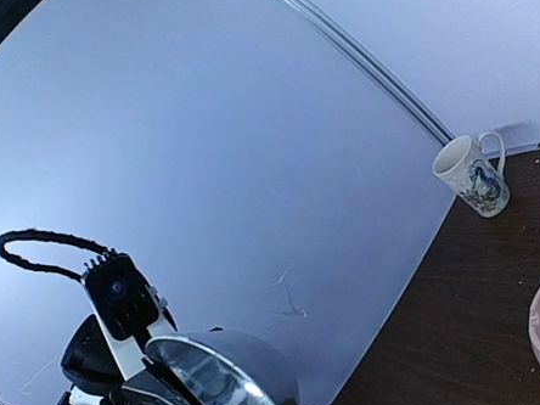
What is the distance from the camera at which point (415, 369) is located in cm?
60.8

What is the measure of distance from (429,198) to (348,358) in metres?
0.393

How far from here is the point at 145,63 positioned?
0.734 meters

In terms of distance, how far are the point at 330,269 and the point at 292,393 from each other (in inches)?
28.49

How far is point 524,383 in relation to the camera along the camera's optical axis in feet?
1.357

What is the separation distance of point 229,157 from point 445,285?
46.2 centimetres

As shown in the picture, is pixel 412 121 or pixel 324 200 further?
pixel 412 121

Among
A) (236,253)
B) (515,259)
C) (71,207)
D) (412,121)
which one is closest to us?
(515,259)

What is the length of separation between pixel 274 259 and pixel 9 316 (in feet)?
1.686

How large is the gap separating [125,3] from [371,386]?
0.865 meters

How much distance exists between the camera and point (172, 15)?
755mm

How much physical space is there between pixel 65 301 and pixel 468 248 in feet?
2.415

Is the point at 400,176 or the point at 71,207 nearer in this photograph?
the point at 71,207

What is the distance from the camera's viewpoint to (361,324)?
81.2cm

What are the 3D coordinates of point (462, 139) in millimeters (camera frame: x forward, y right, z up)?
(684, 347, 115)

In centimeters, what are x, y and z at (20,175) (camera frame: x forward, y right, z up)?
(65.3, -45.2, 4.8)

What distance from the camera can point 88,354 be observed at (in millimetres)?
294

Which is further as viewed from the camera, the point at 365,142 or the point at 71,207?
the point at 365,142

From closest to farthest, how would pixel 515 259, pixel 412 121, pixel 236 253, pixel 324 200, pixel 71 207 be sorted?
pixel 515 259 < pixel 71 207 < pixel 236 253 < pixel 324 200 < pixel 412 121

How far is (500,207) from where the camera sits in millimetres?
672

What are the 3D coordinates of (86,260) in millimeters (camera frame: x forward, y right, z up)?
(682, -326, -103)

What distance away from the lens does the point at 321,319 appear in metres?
0.790

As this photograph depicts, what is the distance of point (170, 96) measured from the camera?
2.441ft
